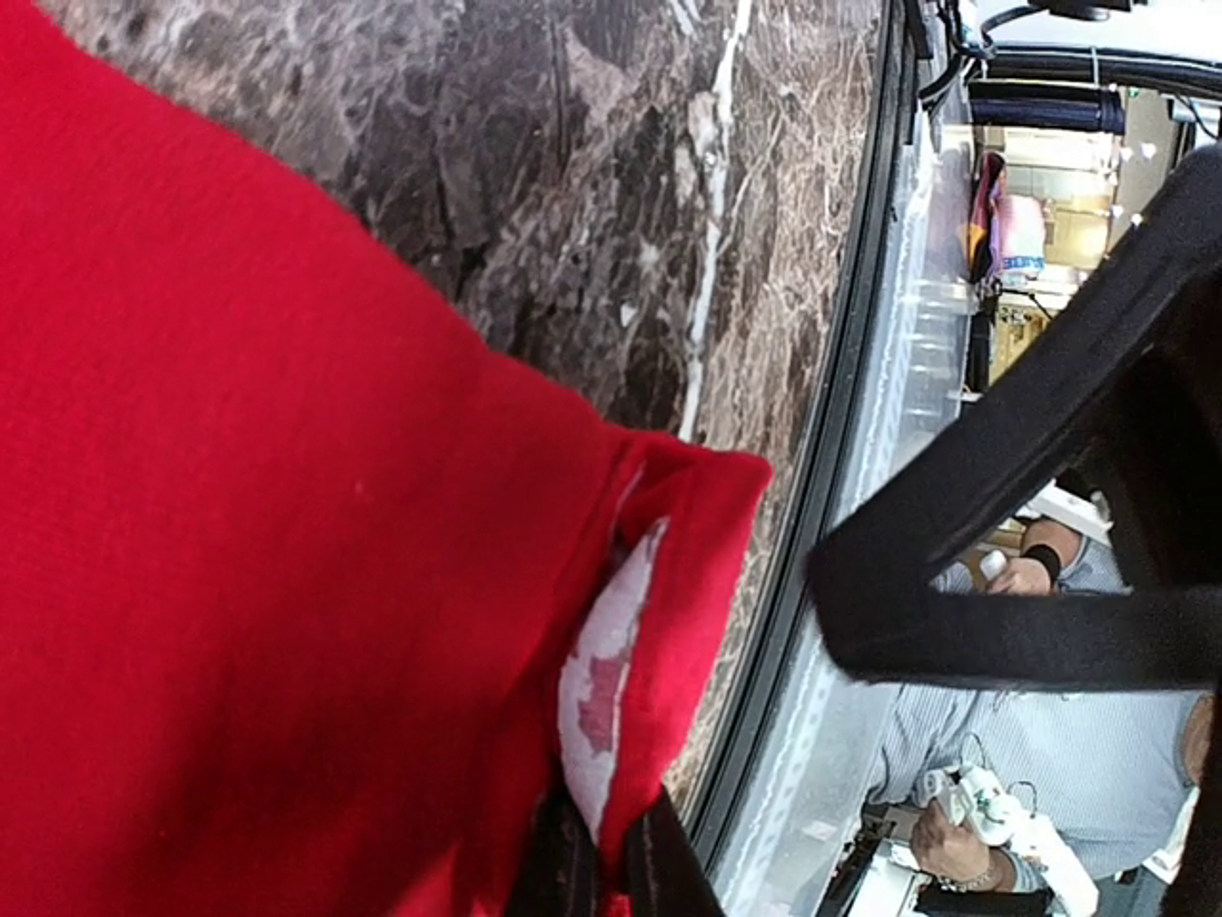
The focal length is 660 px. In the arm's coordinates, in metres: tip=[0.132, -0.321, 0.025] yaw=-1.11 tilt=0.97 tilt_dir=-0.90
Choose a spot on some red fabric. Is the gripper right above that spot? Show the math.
Red fabric: at (308, 530)
Where the gripper would land: (557, 778)
Offset right in the image ≈ -0.036 m
Offset up in the image ≈ 0.055 m
Image right, in the arm's axes = (cos(yaw), sin(yaw)) = (cos(-1.11), sin(-1.11)) = (0.445, -0.896)
Image up, in the arm's axes = (-sin(yaw), cos(yaw)) = (0.896, 0.445)
Move = offset right * image right + offset up * image up = -0.036 * (0.445, -0.896) + 0.055 * (0.896, 0.445) = (0.033, 0.057) m
Goal = tip + move = (0.132, -0.321) + (0.033, 0.057) = (0.165, -0.264) m
Length of the move = sqrt(0.033^2 + 0.057^2) = 0.066 m
Lined up (within 0.02 m)? 0.066 >= 0.02, so no
